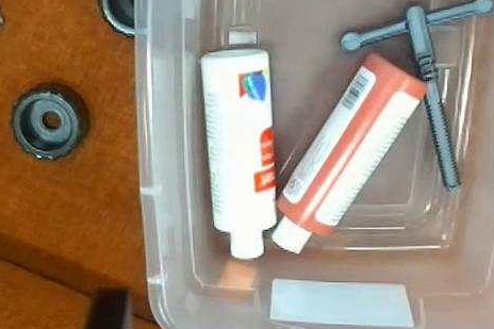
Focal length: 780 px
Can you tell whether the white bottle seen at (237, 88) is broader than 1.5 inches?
Yes
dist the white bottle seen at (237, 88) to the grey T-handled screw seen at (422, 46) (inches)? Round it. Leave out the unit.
6
